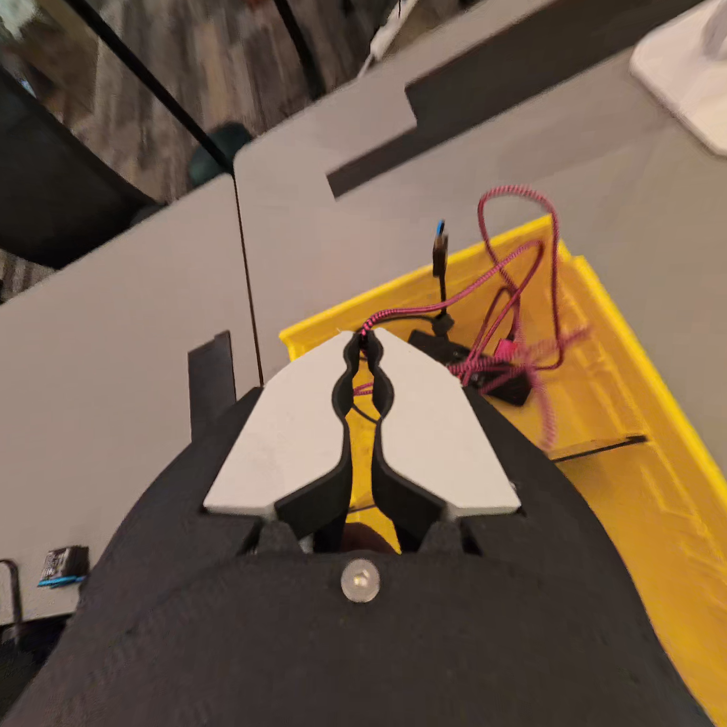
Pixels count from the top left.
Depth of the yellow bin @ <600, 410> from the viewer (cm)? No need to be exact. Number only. 22
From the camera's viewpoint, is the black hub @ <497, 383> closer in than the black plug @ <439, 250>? nope
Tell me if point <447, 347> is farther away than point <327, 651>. yep
